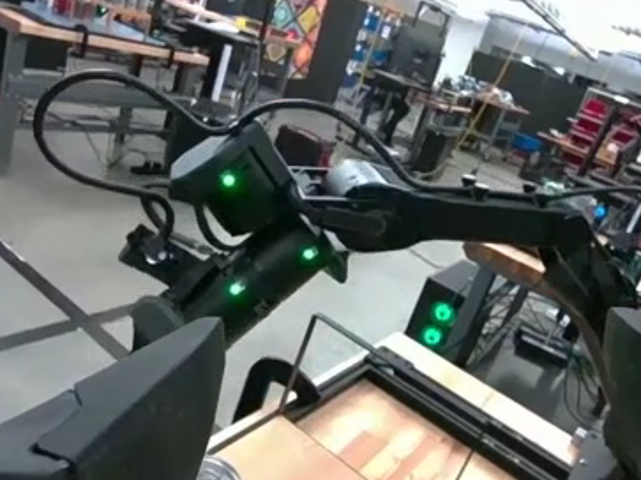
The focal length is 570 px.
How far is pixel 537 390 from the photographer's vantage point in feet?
8.127

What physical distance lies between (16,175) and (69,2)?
3.467ft

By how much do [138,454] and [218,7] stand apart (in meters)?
5.307

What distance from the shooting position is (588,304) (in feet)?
1.629

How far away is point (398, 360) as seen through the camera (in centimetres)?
88.7

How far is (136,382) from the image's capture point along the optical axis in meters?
0.078

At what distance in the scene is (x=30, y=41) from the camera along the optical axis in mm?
3354

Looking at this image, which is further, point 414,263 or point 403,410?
point 414,263

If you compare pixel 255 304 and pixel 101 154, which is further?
pixel 101 154

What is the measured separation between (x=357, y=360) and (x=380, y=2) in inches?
214.50

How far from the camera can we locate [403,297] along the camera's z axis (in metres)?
3.488

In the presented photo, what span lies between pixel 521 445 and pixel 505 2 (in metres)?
5.430

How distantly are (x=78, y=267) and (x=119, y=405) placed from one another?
2790mm

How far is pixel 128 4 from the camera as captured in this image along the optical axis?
3622 mm

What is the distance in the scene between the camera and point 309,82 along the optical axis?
5.379m

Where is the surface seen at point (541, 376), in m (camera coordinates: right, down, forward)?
(1.032, 0.639, 2.613)

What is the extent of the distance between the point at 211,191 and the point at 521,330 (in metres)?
2.647

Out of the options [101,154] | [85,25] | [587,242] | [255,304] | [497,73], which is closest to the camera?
[255,304]

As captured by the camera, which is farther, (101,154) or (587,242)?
(101,154)

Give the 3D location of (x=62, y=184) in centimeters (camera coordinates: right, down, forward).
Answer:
(-152.6, -33.0, 346.1)

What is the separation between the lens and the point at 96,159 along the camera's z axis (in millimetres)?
3904

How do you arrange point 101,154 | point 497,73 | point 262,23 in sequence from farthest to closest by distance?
point 497,73 > point 262,23 > point 101,154

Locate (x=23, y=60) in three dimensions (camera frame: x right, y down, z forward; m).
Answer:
(-1.647, -0.998, 3.249)
